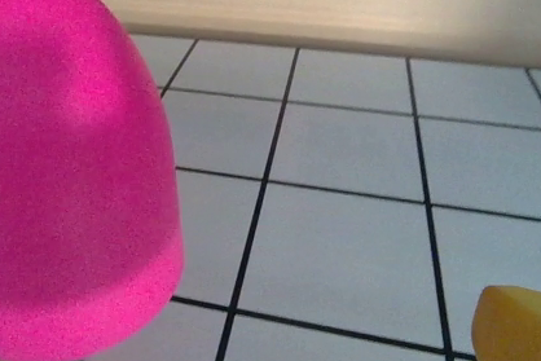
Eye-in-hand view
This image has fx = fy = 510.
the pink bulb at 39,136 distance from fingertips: 2.3 in.
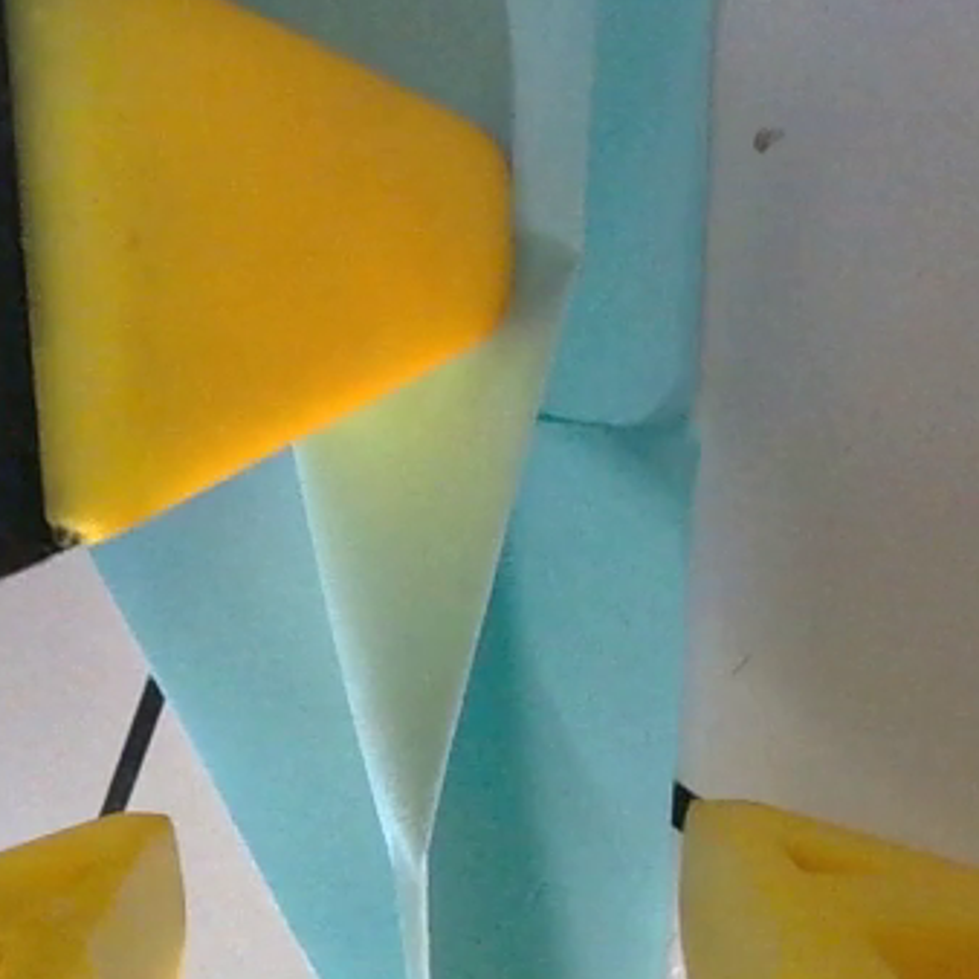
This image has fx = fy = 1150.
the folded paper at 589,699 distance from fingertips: 0.9 in.
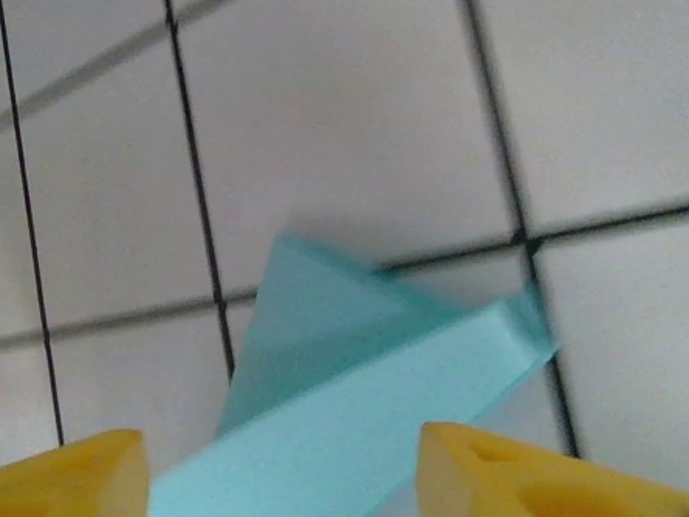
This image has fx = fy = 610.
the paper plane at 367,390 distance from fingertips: 3.0 in.
